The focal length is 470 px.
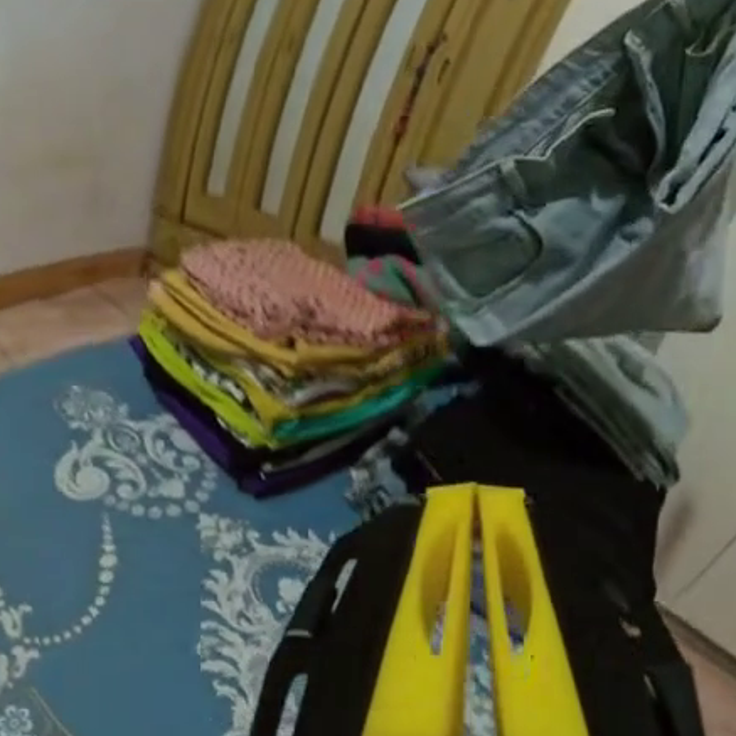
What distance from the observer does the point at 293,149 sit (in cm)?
206.3

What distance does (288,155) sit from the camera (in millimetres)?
2099

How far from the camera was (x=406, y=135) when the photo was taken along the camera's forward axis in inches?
65.60

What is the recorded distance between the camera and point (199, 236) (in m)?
2.545

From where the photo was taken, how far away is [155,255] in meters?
2.860

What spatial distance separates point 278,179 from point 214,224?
489mm

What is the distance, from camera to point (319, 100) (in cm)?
193.4

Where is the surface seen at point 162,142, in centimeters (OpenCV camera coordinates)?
(-124.6, -138.3, 265.9)

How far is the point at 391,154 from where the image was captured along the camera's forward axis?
1.726m

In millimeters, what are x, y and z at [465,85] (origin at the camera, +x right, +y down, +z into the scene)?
(270, -970, 1478)

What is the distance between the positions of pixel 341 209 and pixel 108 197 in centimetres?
159.4

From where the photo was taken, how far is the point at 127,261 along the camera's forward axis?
2804 mm

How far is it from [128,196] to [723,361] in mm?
3055

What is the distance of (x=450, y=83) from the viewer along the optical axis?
1.515 meters

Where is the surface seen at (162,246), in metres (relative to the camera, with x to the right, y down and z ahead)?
(-1.237, -0.769, 2.794)
